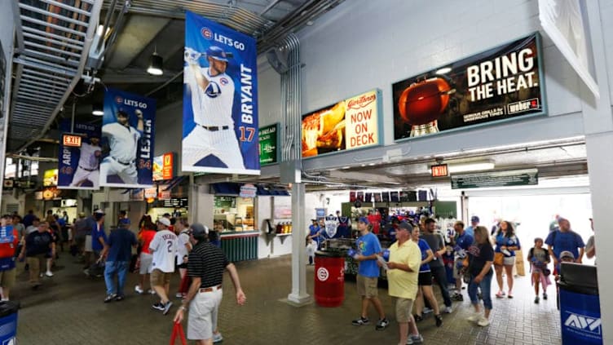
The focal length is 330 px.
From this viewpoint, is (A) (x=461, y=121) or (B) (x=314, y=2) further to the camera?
(B) (x=314, y=2)

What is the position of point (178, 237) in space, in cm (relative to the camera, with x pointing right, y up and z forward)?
(-273, -139, 708)

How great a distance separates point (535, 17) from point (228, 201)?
1132 centimetres

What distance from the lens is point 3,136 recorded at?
135 inches

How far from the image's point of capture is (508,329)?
5.39 m

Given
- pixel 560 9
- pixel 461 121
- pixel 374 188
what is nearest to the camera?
pixel 560 9

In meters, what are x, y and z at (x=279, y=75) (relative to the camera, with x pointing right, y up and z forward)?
(-0.66, 2.33, 8.01)

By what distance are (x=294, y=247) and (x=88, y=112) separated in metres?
12.7

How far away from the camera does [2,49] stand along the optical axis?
130 inches

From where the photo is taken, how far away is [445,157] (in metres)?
5.96

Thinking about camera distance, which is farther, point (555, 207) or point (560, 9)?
point (555, 207)

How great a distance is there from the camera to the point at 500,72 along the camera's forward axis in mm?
4242

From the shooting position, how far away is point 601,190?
3580mm

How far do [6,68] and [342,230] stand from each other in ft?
28.1

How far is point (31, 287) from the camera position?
821cm

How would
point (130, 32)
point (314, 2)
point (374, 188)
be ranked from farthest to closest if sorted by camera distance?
point (374, 188) → point (130, 32) → point (314, 2)

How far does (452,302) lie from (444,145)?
379 centimetres

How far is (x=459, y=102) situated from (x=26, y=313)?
8359 mm

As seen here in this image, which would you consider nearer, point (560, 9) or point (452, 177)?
point (560, 9)

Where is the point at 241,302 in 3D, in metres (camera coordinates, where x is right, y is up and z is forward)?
(-0.73, -1.47, 3.76)

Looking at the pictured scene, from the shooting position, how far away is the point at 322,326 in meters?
5.60

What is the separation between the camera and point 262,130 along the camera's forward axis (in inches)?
321

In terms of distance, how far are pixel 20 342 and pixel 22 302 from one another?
2655 millimetres
